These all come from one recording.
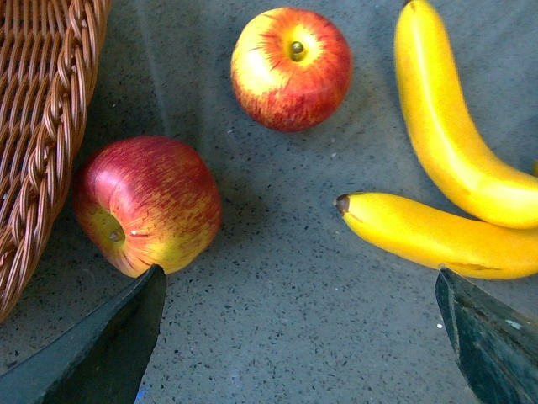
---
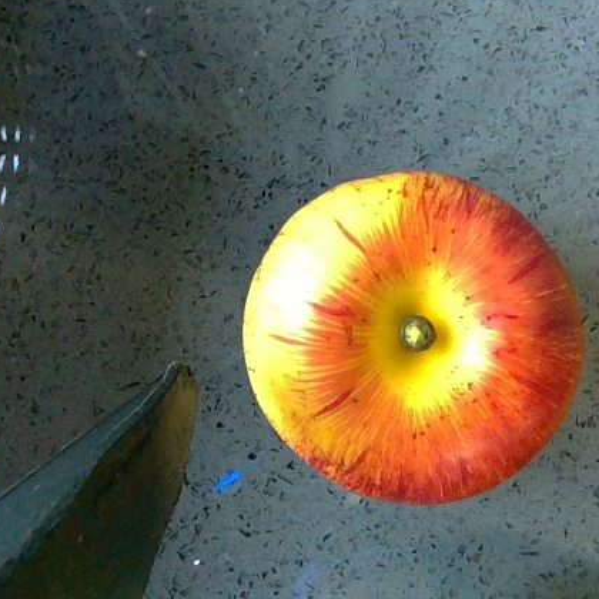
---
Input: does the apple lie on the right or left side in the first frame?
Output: left
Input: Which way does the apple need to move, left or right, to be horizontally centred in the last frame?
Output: left
